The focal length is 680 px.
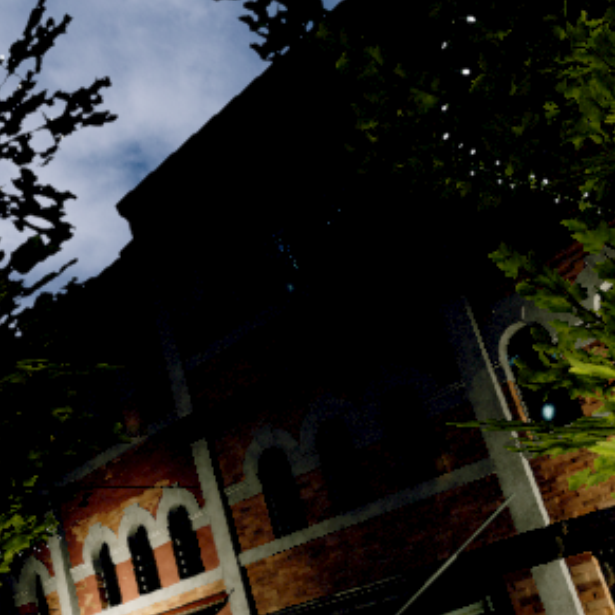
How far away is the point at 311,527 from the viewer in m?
7.85

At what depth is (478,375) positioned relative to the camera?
6.89m

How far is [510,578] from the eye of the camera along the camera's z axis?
6.44 metres

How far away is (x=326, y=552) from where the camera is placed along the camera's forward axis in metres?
7.74

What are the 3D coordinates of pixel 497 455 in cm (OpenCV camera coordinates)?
(190, 152, 657)

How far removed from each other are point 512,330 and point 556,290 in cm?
437

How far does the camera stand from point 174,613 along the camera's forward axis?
375 inches

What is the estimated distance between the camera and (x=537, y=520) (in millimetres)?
6184

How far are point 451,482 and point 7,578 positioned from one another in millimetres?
9572

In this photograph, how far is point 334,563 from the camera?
7640 millimetres

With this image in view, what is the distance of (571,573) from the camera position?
603cm

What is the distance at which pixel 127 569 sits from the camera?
10.3 metres

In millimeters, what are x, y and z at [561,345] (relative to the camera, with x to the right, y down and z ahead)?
(1124, 197, 3020)

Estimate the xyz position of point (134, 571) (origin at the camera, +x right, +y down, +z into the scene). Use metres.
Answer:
(-2.79, 4.29, 10.25)

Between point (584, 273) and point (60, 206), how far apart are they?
970cm
